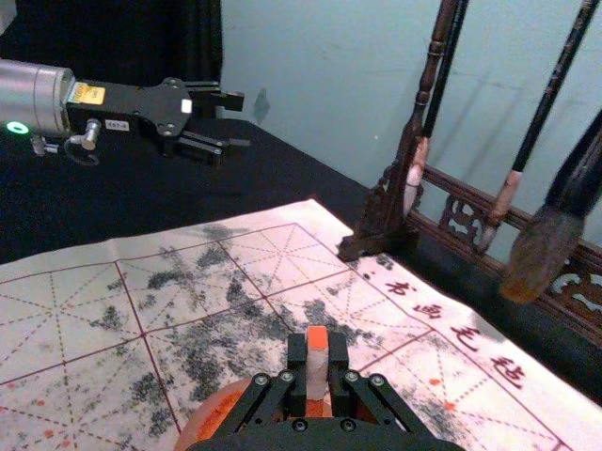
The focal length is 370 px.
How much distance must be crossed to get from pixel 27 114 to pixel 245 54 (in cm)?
59.5

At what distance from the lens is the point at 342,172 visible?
0.597 metres

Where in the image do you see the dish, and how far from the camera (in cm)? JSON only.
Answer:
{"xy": [209, 413], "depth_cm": 19.6}

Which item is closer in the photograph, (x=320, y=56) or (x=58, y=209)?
(x=58, y=209)

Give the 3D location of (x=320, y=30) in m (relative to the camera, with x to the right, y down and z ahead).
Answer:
(0.035, -0.312, 0.589)

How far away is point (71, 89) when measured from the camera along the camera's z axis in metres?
0.303

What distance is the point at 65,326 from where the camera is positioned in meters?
0.263

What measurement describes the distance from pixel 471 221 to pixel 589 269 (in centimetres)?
8.6

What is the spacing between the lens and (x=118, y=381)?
0.230 meters

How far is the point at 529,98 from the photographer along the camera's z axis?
1.163 ft

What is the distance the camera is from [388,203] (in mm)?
365

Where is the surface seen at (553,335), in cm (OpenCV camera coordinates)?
(21.1, 9.2, 30.4)

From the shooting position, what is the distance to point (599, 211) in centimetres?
32.5

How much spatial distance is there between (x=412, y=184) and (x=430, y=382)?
16.6 cm

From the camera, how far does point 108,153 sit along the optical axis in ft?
1.839

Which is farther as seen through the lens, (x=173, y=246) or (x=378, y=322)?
(x=173, y=246)

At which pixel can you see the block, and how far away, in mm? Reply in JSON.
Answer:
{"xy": [317, 367], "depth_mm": 148}

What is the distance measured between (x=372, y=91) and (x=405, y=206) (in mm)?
244

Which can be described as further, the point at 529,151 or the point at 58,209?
the point at 58,209
